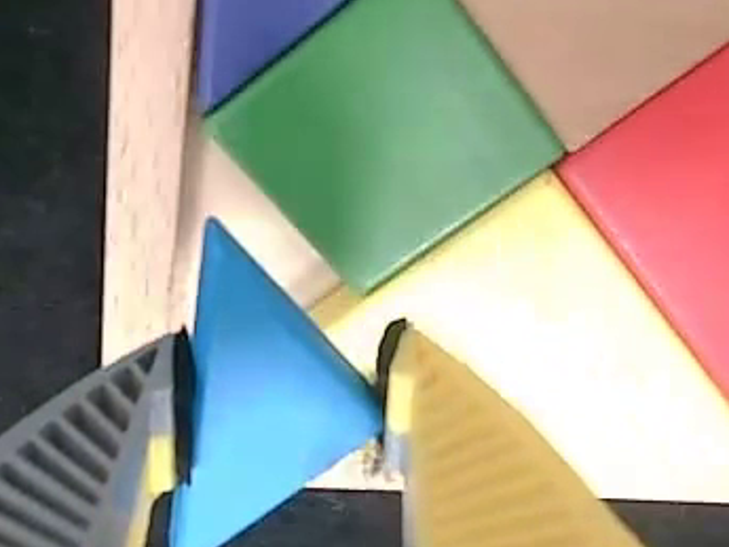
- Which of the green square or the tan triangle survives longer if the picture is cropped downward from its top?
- The green square.
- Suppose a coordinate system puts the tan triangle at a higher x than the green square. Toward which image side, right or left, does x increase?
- Right.
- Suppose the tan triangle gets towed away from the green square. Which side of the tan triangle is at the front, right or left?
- Right.
